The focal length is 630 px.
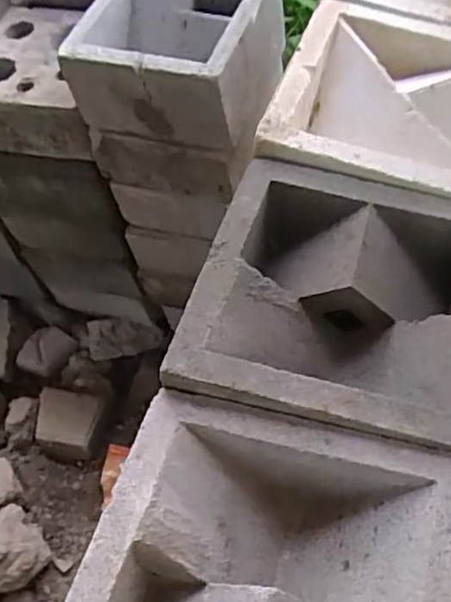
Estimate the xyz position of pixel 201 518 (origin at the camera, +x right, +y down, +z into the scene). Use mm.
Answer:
(-14, 129, 366)

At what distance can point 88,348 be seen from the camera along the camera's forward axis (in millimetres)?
1214

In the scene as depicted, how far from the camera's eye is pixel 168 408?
0.389 metres

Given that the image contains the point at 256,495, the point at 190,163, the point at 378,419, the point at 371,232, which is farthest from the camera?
the point at 190,163

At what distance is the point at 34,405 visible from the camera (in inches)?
44.18

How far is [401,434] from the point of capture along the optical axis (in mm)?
359

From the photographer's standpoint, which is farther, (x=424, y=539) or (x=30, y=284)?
(x=30, y=284)

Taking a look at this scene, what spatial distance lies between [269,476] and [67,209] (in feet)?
2.232

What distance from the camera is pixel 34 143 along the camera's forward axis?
0.893 meters

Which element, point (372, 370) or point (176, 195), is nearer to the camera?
point (372, 370)

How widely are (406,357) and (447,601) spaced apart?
0.526ft

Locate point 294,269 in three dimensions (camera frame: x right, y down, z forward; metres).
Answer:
(0.053, -0.024, 0.488)

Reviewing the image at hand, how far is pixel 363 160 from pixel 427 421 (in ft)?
0.716

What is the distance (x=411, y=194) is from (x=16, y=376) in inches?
36.96

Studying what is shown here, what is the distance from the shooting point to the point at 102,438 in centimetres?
107.9

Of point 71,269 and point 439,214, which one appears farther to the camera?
point 71,269

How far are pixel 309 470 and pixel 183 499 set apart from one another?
78 millimetres

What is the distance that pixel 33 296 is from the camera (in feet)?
4.015

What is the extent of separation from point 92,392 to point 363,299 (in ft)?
2.632

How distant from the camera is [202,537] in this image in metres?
0.361

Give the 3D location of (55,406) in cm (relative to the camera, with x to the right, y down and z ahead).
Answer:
(-29.3, 18.6, 111.2)

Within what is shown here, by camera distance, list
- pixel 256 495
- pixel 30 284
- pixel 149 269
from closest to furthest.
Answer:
pixel 256 495
pixel 149 269
pixel 30 284

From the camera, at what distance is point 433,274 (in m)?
0.475
